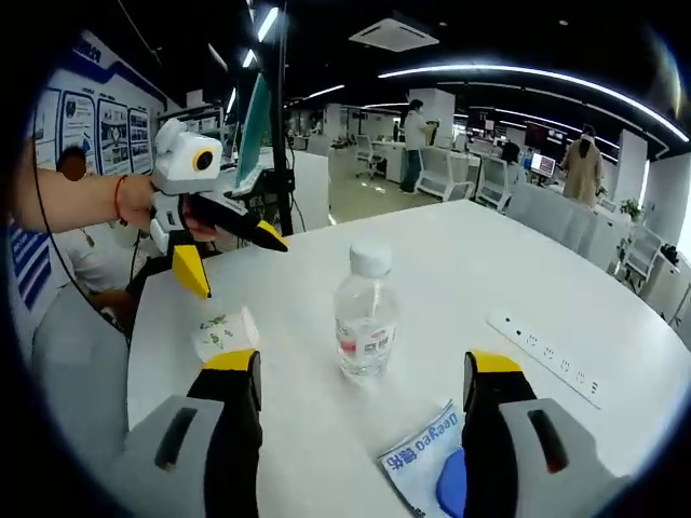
Pick the nearer of the bottle seen at (365, 297) and the white power strip seen at (512, 329).
The bottle
Would the bottle seen at (365, 297) make it through a 3 centimetres-wide passage? Return a boolean.
False
Tell me the distance between the camera and the cap seen at (370, 256). Measure in cm. Roughly is fine. Write numbers in words.
Sixteen centimetres
Do you know how wide the cap seen at (370, 256) is? Measure in cm. Roughly is fine. Write numbers in words.
Three centimetres
